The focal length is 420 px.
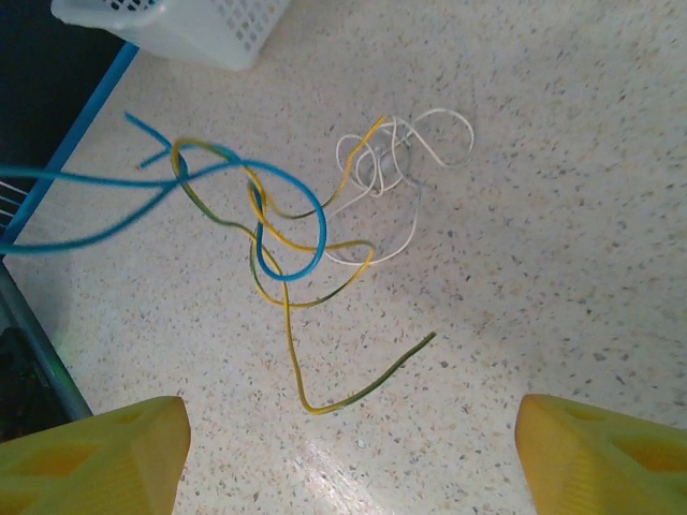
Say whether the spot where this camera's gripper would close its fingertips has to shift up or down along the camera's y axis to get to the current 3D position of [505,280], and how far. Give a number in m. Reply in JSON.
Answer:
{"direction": "up", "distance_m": 0.025}

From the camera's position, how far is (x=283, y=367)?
0.878 feet

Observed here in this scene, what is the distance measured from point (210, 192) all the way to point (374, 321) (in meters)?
0.203

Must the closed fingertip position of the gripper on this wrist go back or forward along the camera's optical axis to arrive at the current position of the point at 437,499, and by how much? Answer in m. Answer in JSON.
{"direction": "forward", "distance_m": 0.106}

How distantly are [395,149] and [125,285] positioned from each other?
0.273 metres

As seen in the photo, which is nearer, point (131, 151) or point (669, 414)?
point (669, 414)

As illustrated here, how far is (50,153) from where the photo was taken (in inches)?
23.56

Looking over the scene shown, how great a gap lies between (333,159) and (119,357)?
243 mm

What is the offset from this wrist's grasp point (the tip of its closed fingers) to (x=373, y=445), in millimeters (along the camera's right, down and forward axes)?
(13, 63, 129)

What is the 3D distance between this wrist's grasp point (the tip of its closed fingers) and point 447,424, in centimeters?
13.4

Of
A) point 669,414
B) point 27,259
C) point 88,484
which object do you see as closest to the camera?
point 88,484

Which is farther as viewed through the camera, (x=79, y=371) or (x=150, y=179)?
(x=150, y=179)

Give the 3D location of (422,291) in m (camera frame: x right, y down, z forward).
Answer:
(0.044, 0.017, 0.239)

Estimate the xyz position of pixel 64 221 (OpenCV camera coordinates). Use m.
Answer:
(-0.327, -0.047, 0.486)

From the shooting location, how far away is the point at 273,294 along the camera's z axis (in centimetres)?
29.2

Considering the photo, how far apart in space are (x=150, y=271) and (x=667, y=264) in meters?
0.366

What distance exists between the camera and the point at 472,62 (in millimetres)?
277

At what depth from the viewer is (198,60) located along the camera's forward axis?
42.5 centimetres

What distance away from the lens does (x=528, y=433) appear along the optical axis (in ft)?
0.292

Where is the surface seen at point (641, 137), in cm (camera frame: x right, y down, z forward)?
(15.0, -6.3, 21.0)

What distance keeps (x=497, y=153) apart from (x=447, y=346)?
0.381 feet

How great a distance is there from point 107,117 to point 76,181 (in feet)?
0.302

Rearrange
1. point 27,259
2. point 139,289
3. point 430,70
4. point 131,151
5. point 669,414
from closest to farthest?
point 669,414 < point 430,70 < point 139,289 < point 131,151 < point 27,259

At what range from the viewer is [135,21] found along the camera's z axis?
12.22 inches

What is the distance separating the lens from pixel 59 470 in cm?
7.4

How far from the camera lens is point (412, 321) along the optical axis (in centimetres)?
23.6

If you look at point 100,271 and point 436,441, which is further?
point 100,271
